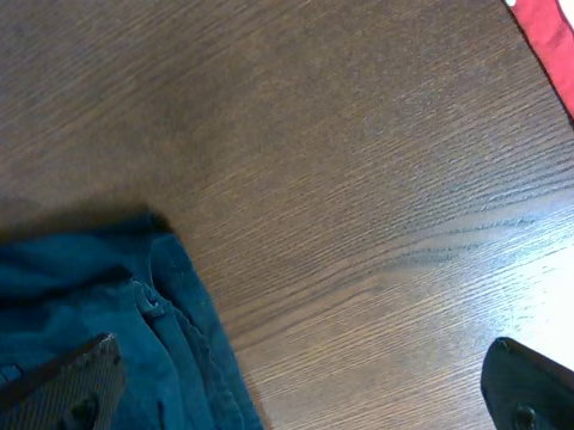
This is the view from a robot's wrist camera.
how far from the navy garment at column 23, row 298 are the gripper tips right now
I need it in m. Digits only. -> 0.252
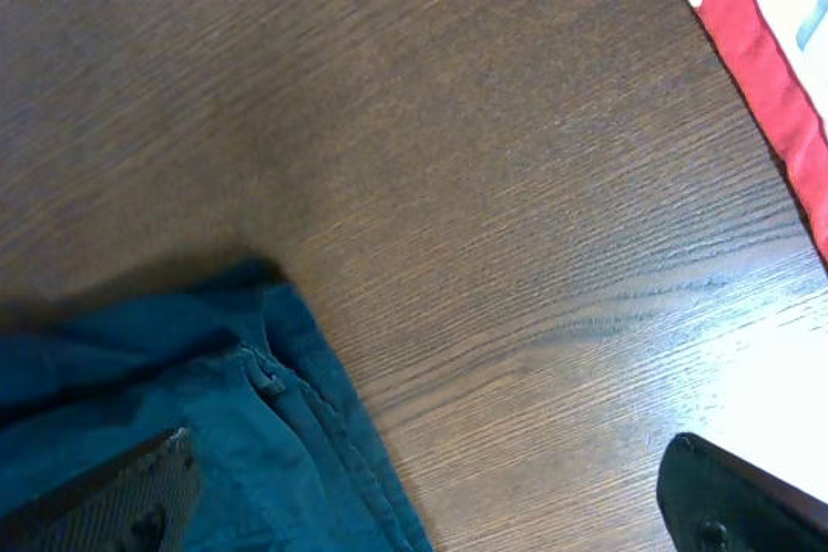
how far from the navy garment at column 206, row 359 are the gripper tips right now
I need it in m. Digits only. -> 0.198
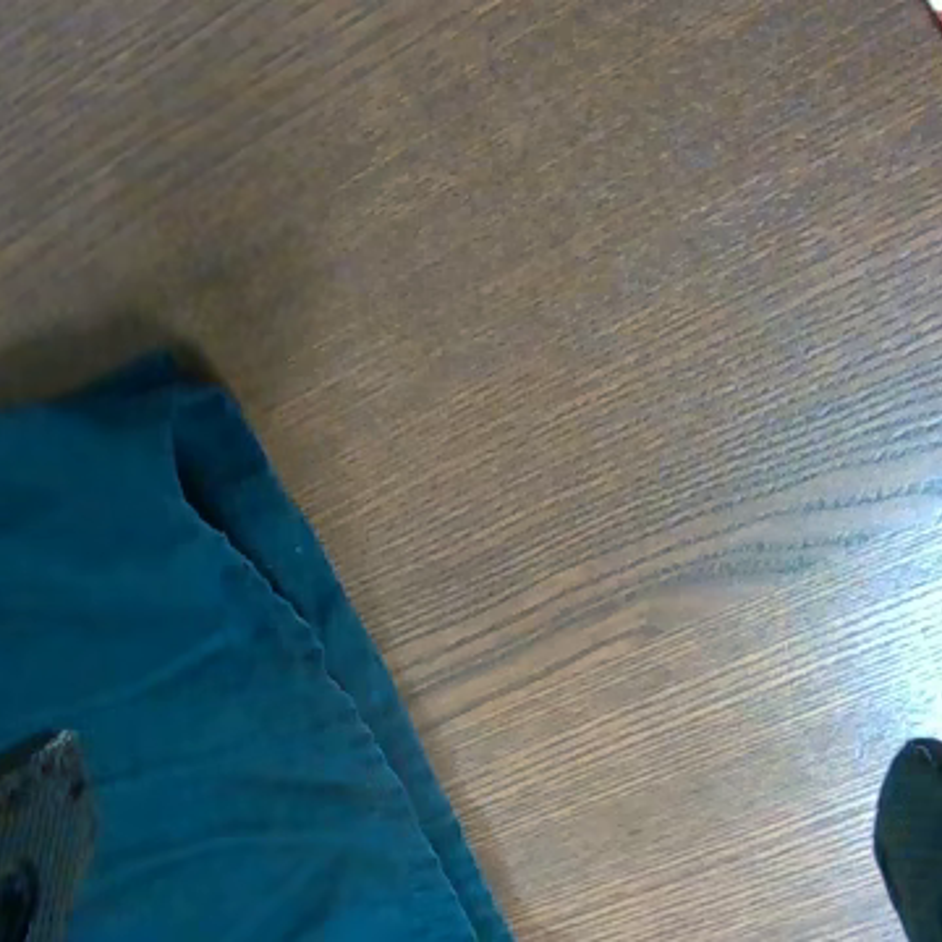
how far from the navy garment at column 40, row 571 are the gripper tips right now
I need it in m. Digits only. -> 0.217
